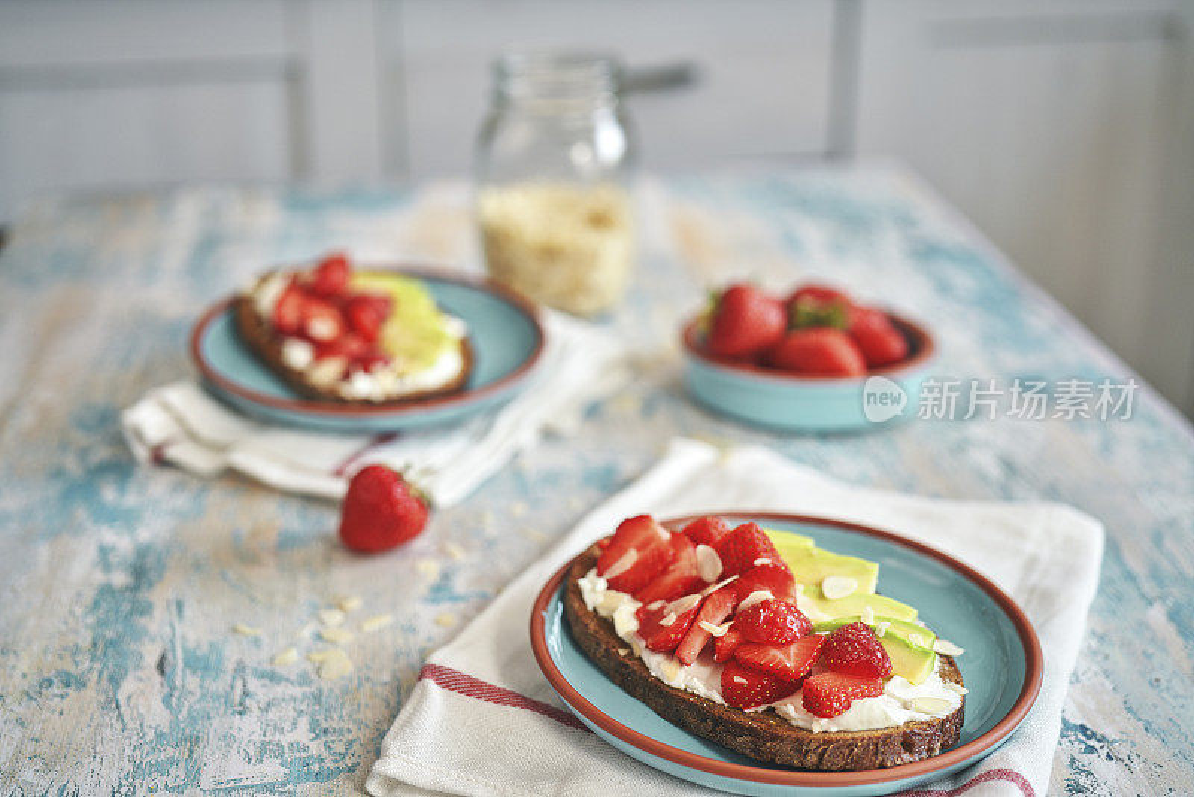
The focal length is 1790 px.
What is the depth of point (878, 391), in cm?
94.2
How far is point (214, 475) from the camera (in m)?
0.911
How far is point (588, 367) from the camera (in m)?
1.015
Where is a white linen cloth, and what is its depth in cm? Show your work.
Location: (417, 454)
Opposite edges: (139, 458), (623, 382)
Size in the image = √((623 − 139)² + (458 − 382)²) = 490 px
True size ≈ 25.4 cm
Distance from the camera = focal length × true size ÷ size in the image = 1790 × 25.4 ÷ 490 = 92.8 cm
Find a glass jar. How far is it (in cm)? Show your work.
Location: (557, 181)
Opposite edges: (548, 52), (566, 309)
Size in the image = √((566 − 548)² + (309 − 52)²) = 258 px
True size ≈ 15.8 cm
Distance from the camera = focal length × true size ÷ size in the image = 1790 × 15.8 ÷ 258 = 109.6 cm
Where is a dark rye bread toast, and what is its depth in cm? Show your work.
Location: (744, 723)
Opposite edges: (570, 630), (938, 752)
Size in the image = √((938 − 570)² + (752 − 630)²) = 388 px
True size ≈ 14.9 cm
Distance from the camera = focal length × true size ÷ size in the image = 1790 × 14.9 ÷ 388 = 68.7 cm
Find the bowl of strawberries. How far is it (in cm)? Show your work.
Location: (805, 360)
Opposite edges: (685, 348), (927, 366)
Size in the image = √((927 − 685)² + (366 − 348)²) = 243 px
True size ≈ 12.9 cm
Distance from the camera = focal length × true size ÷ size in the image = 1790 × 12.9 ÷ 243 = 95.0 cm
